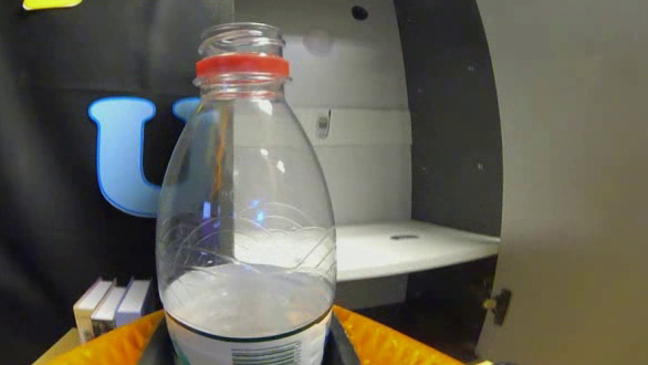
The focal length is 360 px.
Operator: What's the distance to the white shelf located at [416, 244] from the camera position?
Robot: Around 47.8 centimeters
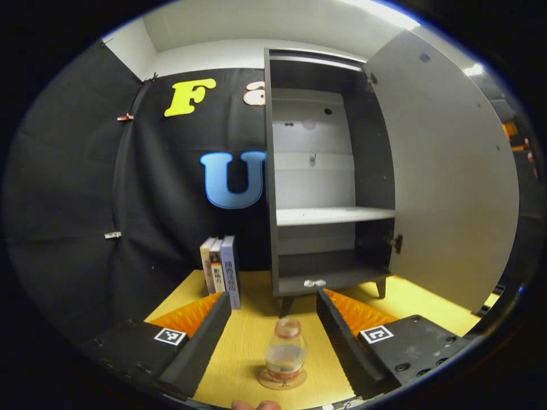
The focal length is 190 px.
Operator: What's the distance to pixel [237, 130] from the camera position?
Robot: Around 83.3 centimeters
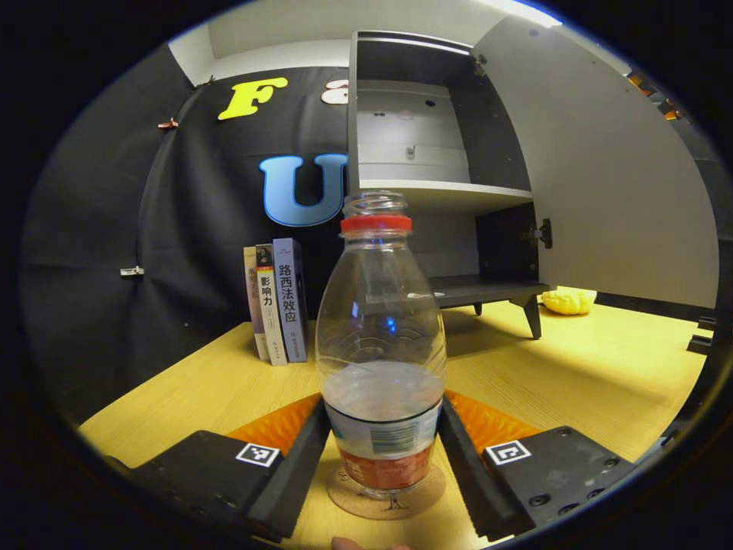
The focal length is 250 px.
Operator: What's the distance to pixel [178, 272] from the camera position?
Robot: Around 71.4 centimeters
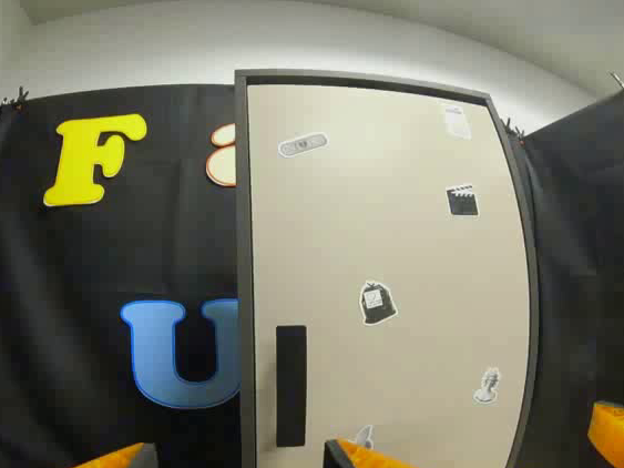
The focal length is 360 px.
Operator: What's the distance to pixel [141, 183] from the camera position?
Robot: Around 83.2 centimeters
